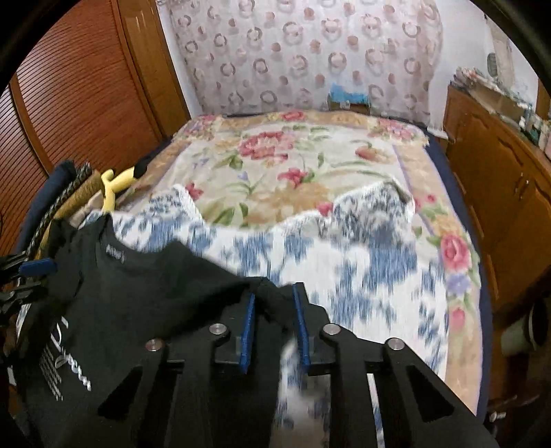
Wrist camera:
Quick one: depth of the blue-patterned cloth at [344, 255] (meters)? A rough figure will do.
roughly 0.14 meters
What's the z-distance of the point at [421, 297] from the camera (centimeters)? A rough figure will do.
roughly 11 centimeters
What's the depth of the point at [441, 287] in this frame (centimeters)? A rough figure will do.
roughly 11 centimeters
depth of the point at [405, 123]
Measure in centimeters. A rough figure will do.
roughly 82 centimeters
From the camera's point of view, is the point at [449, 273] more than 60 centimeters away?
nope
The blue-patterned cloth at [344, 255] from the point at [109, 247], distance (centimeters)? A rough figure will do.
roughly 24 centimeters
